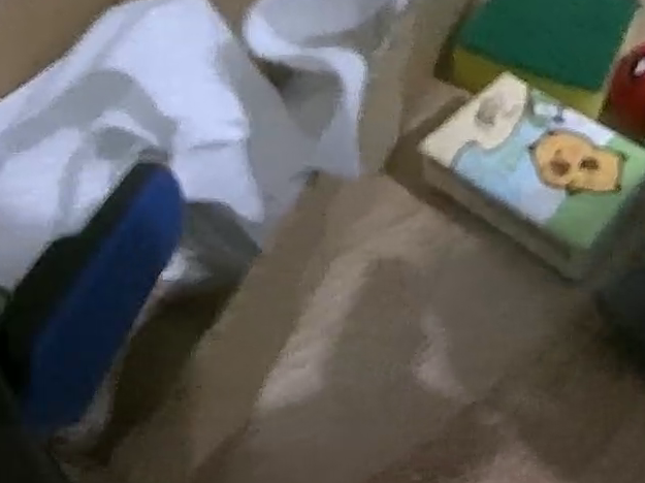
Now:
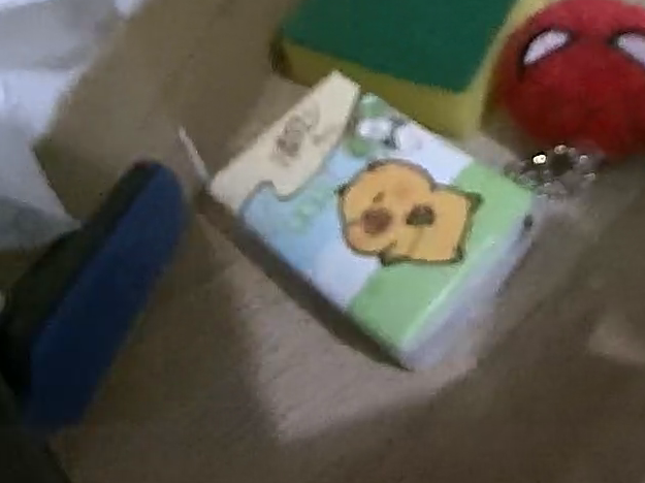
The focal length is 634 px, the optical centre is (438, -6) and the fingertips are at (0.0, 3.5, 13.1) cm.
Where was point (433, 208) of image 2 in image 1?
[596, 160]
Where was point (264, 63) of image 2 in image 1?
[435, 65]
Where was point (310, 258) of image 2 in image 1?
[513, 191]
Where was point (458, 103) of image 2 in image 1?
[592, 99]
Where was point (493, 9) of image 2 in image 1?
[610, 40]
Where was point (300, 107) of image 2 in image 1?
[489, 93]
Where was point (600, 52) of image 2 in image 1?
out of view
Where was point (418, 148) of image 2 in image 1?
[579, 123]
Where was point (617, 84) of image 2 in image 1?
out of view
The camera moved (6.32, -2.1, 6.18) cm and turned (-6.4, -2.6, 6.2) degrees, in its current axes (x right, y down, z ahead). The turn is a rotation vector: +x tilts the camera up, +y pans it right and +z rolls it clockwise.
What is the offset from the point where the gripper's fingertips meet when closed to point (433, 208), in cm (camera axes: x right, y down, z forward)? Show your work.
Same point in image 1: (596, 160)
Lens distortion: small
Corrected for the turn = (596, 160) rotated by (6.4, 2.6, -6.2) degrees = (636, 69)
Disparity in x = 636 - 433 = 203 px
Pixels from centre = 636 - 438 = 198 px
Depth = (focal length · move right - pixels from centre · move ahead) / disparity = (634 · 6.32 - 198 · 6.18) / 203 = (4006.88 - 1223.64) / 203 = 2783.24 / 203 = 13.7 cm
Right of the camera ≈ -0.1 cm
Down from the camera ≈ 4.8 cm
From the fingertips = (right, down, depth) - fingertips = (-0.1, 4.8, 13.7) - (0.0, 3.5, 13.1) = (-0.1, 1.3, 0.6) cm
Between the fingers? maybe
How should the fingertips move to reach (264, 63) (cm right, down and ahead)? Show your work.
Same point in image 1: (435, 65)
Lens distortion: small
Corrected for the turn = (435, 65) rotated by (6.4, 2.6, -6.2) degrees = (468, -8)
Disparity in x = 468 - 264 = 204 px
Pixels from centre = 468 - 438 = 30 px
Depth = (focal length · move right - pixels from centre · move ahead) / disparity = (634 · 6.32 - 30 · 6.18) / 204 = (4006.88 - 185.4) / 204 = 3821.48 / 204 = 18.7 cm
Right of the camera ≈ -5.3 cm
Down from the camera ≈ 2.1 cm
From the fingertips = (right, down, depth) - fingertips = (-5.3, 2.1, 18.7) - (0.0, 3.5, 13.1) = (-5.3, -1.4, 5.6) cm
Between the fingers? no
